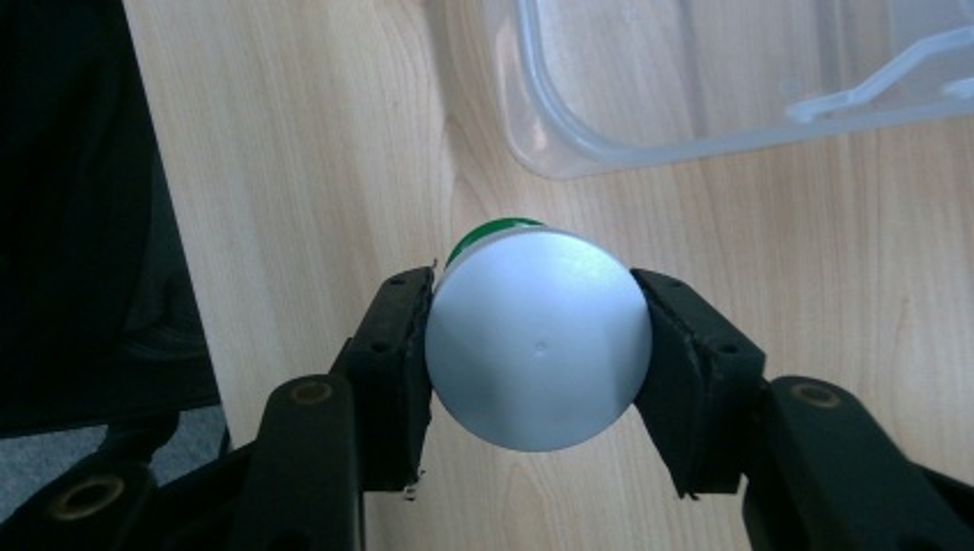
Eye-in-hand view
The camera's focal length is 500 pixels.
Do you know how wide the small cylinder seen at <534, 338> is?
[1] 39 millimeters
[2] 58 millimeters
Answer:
1
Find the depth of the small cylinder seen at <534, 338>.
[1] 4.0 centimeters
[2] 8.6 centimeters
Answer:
2
